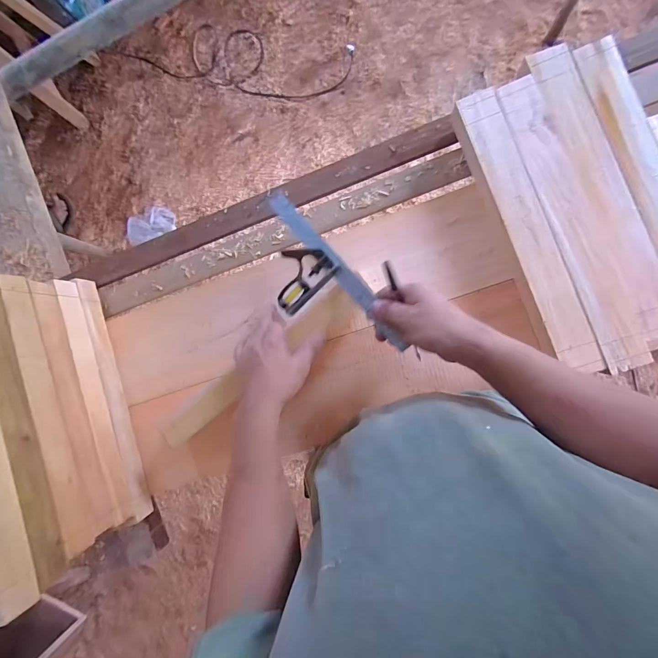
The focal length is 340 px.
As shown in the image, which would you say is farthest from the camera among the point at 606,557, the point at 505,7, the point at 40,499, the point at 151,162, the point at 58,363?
the point at 151,162

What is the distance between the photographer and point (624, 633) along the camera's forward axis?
0.457ft

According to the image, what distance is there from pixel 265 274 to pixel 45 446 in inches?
14.20

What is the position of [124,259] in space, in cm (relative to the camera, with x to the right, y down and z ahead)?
(-35.5, -12.0, 58.7)

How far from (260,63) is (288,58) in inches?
4.52

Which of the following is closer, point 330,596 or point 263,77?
point 330,596

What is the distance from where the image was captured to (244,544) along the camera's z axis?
13.44 inches

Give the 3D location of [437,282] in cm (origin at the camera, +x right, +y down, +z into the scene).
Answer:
(16.4, -7.0, 50.9)

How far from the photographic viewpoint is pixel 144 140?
4.894 feet

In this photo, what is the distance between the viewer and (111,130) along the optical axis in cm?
149.8

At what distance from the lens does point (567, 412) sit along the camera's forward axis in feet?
1.043

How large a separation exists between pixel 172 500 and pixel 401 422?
1446 millimetres

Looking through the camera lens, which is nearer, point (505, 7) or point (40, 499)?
point (40, 499)

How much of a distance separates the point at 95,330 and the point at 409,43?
150.5 cm

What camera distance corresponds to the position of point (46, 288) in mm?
492

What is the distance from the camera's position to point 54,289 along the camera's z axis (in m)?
0.503

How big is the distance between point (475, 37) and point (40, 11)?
1.664 metres

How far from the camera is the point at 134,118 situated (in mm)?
1500

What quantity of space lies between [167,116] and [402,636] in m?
1.868

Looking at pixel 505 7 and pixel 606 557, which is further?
pixel 505 7

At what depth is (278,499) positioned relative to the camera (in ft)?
1.255

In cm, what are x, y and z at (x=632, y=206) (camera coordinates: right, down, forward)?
(38.2, -15.5, 42.7)

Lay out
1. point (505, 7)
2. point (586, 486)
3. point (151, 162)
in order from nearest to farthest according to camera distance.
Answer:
point (586, 486), point (505, 7), point (151, 162)
